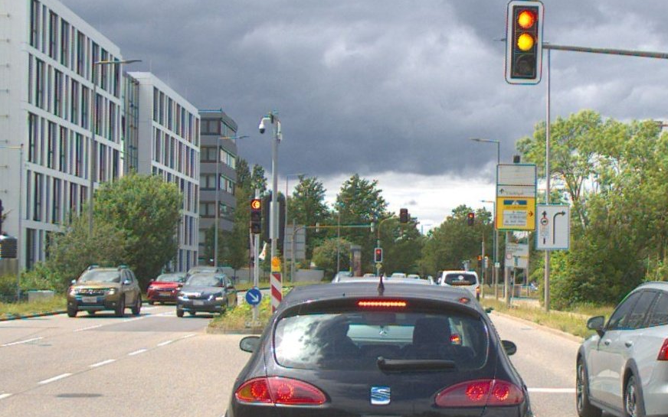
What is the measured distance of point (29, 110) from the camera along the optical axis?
260 feet

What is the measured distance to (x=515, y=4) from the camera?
21.9 metres

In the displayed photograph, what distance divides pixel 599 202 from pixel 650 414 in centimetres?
7015

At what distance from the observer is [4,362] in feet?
70.6

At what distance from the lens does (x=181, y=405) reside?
47.1 ft

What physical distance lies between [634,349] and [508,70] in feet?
37.8

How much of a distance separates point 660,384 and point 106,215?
52226mm

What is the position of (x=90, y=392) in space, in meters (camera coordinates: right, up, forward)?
(-3.09, -2.24, 15.81)

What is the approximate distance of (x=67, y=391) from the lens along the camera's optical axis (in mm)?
15888

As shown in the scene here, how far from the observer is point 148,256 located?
6169 cm

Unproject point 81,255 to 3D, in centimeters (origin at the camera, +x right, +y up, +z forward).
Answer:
(-1038, -184, 5169)

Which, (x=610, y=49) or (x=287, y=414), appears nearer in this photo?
(x=287, y=414)

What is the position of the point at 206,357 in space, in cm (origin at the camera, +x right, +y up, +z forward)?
(-229, -256, 2231)

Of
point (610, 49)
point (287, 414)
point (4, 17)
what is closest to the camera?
point (287, 414)

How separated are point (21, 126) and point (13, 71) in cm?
335

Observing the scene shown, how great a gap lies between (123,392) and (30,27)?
67.0 metres

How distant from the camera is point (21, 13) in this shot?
3126 inches

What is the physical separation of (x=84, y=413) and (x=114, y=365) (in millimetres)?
6987

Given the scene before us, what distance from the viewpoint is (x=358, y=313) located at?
6.40 meters

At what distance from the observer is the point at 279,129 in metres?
39.5

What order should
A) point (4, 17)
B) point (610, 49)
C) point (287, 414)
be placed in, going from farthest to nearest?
point (4, 17)
point (610, 49)
point (287, 414)

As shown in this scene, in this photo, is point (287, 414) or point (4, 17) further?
point (4, 17)

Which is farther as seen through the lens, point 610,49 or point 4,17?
point 4,17
